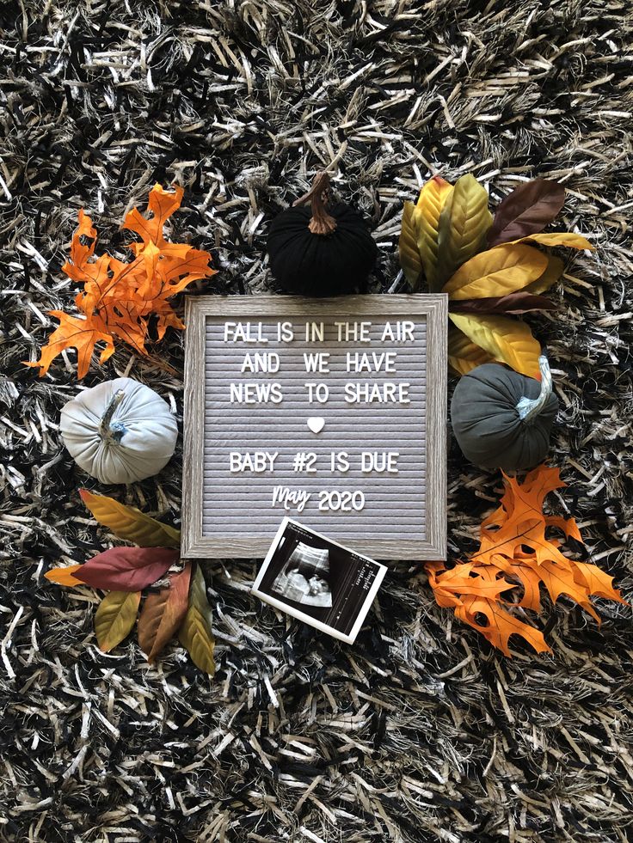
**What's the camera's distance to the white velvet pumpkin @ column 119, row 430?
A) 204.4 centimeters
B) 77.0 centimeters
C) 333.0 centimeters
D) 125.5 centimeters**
B

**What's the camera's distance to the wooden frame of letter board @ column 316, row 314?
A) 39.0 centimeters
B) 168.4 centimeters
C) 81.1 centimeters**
C

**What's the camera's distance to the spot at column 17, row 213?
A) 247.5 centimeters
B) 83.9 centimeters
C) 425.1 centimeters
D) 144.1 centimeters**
B

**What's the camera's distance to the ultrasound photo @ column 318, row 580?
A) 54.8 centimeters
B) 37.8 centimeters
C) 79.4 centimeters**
C

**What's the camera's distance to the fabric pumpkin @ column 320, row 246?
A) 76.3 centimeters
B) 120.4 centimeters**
A

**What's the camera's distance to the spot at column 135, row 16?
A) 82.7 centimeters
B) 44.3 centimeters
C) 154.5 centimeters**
A

